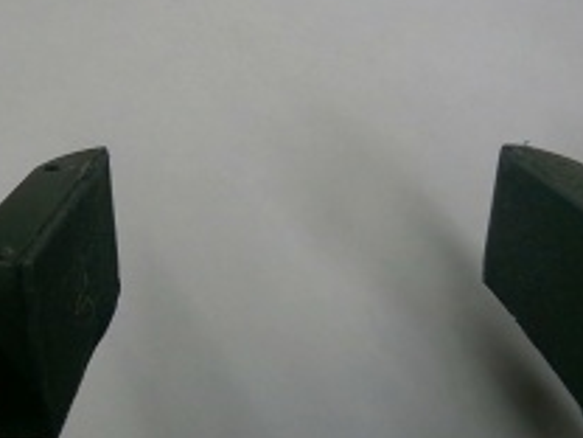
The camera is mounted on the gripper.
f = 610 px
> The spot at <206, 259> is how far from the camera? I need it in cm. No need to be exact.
approximately 15 centimeters
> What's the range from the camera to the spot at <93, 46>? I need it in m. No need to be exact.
approximately 0.18 meters
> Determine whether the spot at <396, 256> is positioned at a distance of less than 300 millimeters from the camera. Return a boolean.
true
